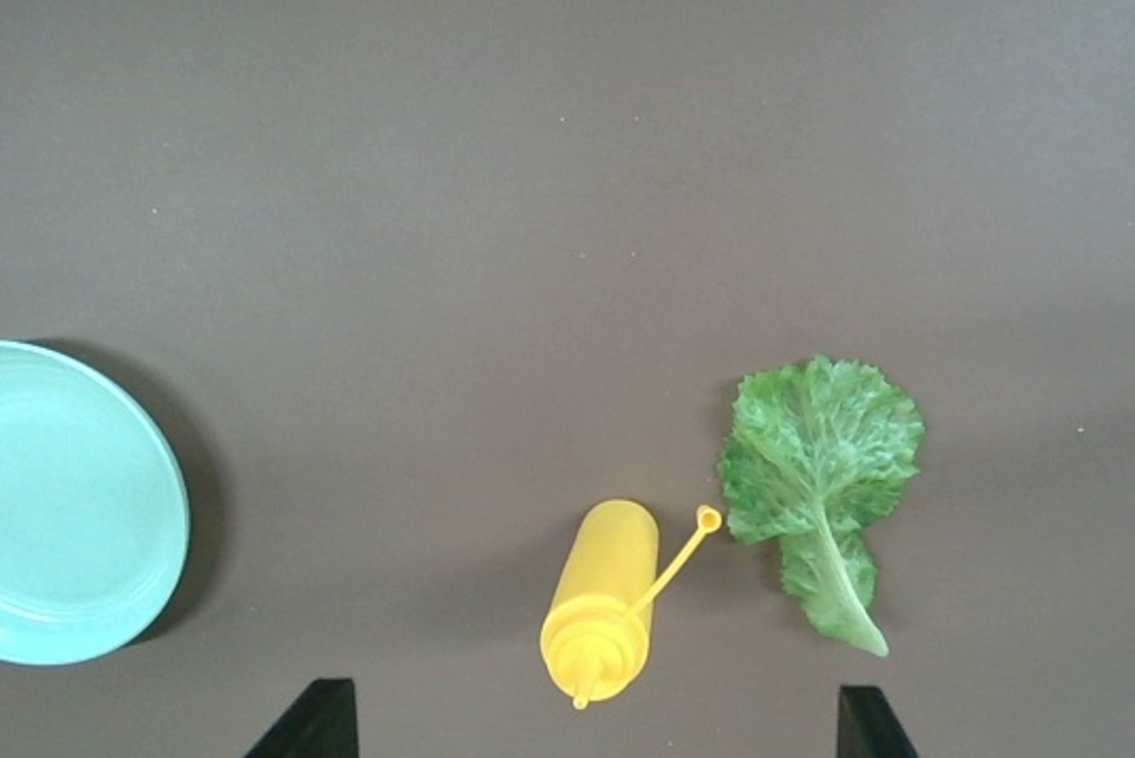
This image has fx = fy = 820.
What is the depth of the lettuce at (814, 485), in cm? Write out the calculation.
Actual size ≈ 13.8 cm
Edges: (796, 598), (835, 361)
Apparent size = √((835 − 796)² + (598 − 361)²) = 240 px
Distance from the camera = focal length × actual size / apparent size = 820 × 13.8 / 240 = 47.1 cm
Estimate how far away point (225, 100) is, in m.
0.45
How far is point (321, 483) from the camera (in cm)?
49.3
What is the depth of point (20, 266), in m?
0.47
